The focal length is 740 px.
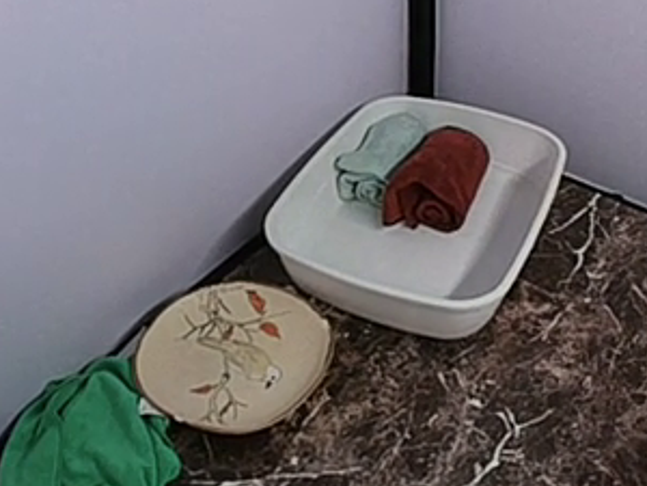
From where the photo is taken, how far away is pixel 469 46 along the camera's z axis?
1044 mm

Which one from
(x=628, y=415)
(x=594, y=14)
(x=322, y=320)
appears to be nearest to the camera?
(x=628, y=415)

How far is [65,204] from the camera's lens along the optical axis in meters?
0.668

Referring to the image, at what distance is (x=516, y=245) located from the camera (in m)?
0.821

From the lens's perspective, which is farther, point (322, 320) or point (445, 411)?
point (322, 320)

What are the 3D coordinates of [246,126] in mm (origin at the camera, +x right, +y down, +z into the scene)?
(-87, -135, 846)

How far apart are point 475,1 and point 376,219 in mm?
354

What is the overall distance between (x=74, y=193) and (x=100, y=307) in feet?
0.472

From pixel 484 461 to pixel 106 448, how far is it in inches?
13.60

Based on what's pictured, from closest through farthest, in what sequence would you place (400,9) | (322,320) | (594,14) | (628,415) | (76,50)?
(76,50) → (628,415) → (322,320) → (594,14) → (400,9)

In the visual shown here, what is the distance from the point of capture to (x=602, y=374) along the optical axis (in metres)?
0.714

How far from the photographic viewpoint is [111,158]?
2.284ft

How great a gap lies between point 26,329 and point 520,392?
49.0 cm

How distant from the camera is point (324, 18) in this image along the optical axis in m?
0.891

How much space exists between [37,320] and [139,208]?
15.7cm

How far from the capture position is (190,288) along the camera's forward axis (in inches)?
34.20

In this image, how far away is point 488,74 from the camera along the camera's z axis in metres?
1.049

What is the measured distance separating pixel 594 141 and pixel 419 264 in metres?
0.353

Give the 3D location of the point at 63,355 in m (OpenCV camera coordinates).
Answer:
(-0.272, 0.117, 0.737)

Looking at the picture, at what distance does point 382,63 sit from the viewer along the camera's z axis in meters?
1.037

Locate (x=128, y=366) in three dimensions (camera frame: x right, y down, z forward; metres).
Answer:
(-0.198, 0.125, 0.730)

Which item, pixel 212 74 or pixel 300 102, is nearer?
pixel 212 74

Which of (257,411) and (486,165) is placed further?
(486,165)
